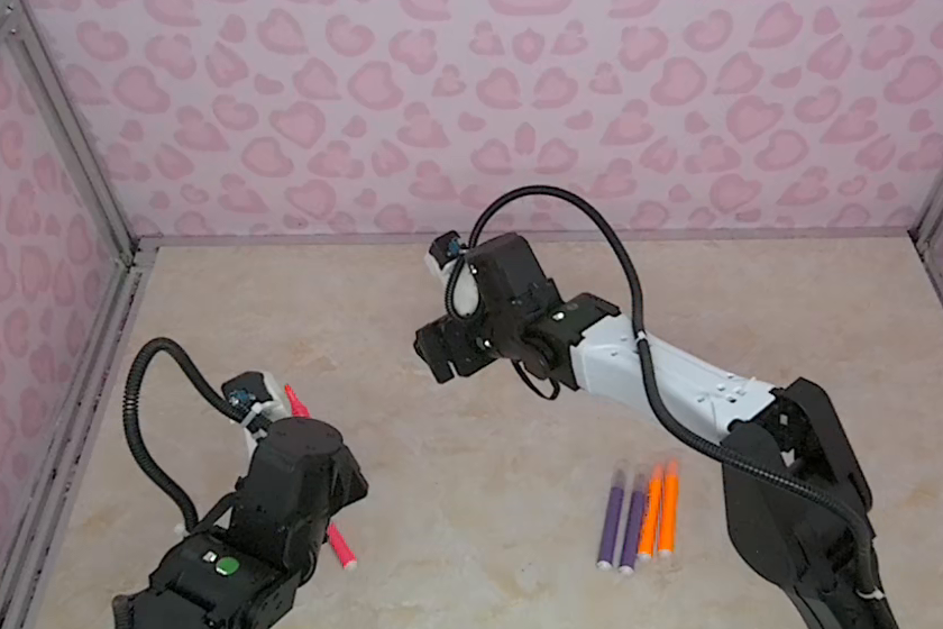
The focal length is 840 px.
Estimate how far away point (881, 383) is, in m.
1.07
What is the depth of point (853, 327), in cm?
113.1
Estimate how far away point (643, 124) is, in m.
1.12
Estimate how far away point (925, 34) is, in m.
1.03
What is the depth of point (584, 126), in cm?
112.3
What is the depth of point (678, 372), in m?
0.66
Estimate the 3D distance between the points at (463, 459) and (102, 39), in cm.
66.8
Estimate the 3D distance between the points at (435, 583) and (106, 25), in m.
0.76
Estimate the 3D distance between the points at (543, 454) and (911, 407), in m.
0.47
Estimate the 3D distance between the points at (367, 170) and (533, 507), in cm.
51.8
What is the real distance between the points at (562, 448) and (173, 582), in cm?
54.1
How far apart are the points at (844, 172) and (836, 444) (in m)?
0.69
